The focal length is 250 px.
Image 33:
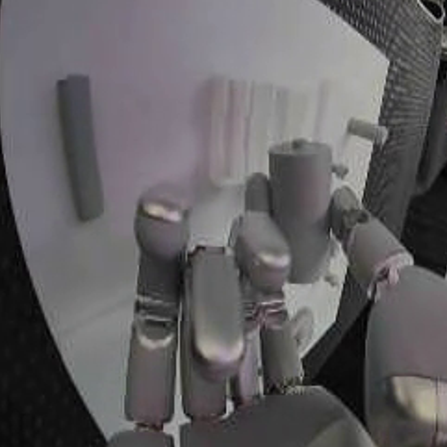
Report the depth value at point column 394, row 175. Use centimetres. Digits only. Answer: 41.6
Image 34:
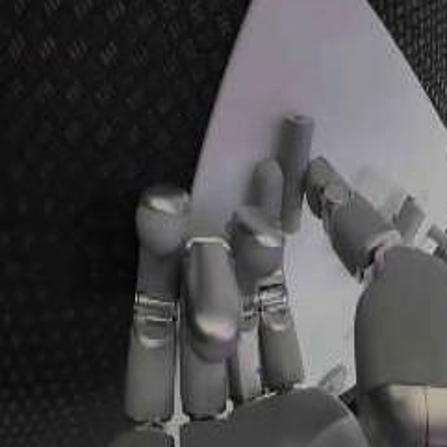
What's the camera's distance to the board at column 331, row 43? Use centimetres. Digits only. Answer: 10.5
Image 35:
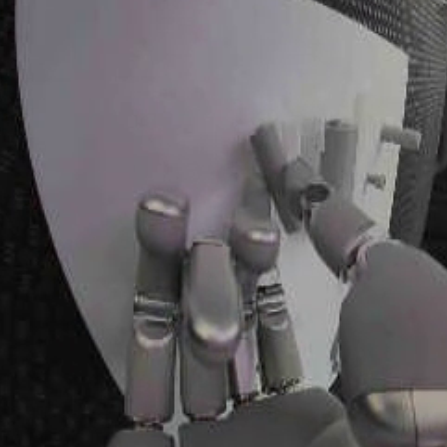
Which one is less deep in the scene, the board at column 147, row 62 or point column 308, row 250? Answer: board at column 147, row 62
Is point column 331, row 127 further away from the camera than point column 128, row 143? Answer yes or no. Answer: Yes
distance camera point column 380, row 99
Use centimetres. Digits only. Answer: 21.5
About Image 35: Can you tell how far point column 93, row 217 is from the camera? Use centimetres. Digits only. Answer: 10.1
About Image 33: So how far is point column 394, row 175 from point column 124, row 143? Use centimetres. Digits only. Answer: 48.8
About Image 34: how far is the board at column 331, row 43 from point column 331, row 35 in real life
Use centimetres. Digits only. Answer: 0.3
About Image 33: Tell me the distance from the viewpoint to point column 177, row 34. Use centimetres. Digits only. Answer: 12.4
